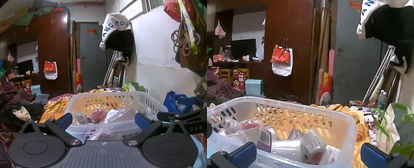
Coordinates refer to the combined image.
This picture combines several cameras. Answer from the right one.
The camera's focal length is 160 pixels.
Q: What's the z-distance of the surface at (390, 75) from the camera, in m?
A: 1.608 m
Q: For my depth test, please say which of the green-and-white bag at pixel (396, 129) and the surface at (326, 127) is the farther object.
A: the green-and-white bag at pixel (396, 129)
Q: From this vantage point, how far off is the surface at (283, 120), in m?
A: 0.366 m
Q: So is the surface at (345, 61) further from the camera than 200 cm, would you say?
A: yep
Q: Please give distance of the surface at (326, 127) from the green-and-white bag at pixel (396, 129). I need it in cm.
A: 50.1 cm
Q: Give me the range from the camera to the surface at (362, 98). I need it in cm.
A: 264.3 cm
